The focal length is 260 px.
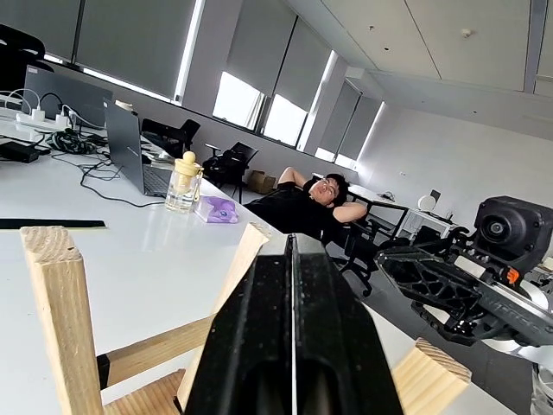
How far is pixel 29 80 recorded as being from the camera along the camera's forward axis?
108.3 cm

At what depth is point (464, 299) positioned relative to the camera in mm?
204

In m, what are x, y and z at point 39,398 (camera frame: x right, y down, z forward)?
(-0.252, 0.177, 0.262)

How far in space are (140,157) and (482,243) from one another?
2.804 ft

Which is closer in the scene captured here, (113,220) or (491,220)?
(491,220)

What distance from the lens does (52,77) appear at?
1.132 metres

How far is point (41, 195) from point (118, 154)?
35.2 cm

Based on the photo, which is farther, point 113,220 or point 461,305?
point 113,220

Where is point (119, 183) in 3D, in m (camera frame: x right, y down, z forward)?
(-0.545, -0.134, 0.861)

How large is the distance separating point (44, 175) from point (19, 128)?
0.449 metres

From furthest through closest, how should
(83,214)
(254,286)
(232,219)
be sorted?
(232,219) → (83,214) → (254,286)

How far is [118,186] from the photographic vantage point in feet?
2.750

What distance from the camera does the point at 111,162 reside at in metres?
1.005

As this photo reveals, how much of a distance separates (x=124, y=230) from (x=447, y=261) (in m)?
0.650

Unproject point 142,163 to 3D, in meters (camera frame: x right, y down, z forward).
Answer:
(-0.437, -0.185, 0.797)

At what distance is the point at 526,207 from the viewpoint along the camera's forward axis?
20.7cm

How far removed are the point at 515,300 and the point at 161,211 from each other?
0.813 m

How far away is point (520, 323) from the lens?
0.625ft

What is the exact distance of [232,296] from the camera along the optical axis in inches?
2.51

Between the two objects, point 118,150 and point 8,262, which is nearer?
point 8,262

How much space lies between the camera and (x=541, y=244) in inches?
7.88

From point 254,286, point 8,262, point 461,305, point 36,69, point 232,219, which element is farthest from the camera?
point 36,69

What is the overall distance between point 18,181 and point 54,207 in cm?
16.2
